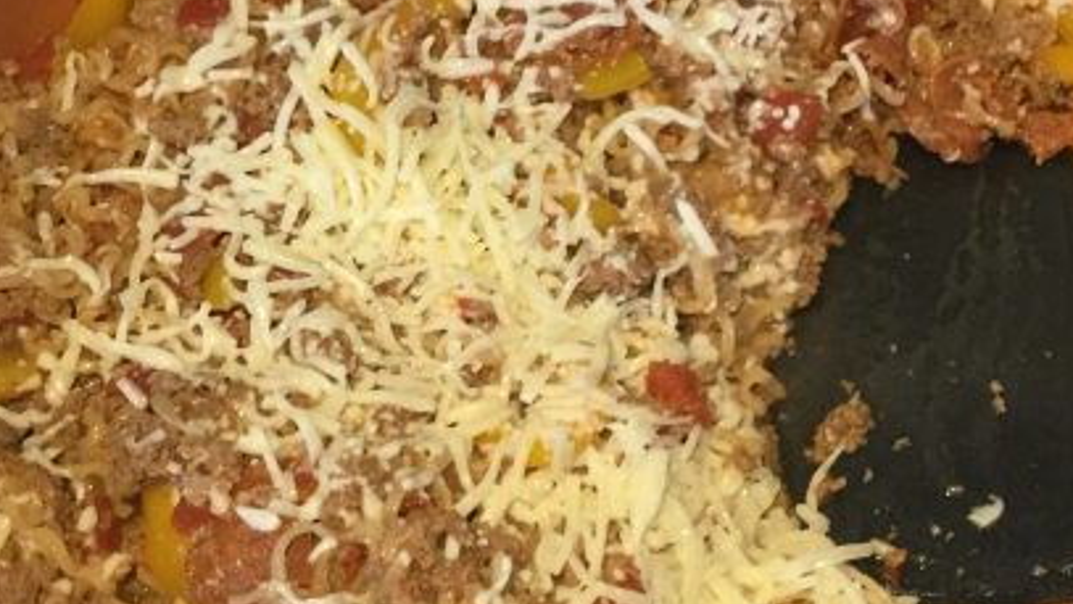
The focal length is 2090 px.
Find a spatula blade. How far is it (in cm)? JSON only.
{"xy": [966, 378], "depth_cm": 45.5}
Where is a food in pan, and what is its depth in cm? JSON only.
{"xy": [489, 362], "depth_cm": 43.1}
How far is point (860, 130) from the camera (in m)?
0.474
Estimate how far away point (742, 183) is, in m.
0.456
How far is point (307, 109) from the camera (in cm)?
45.0
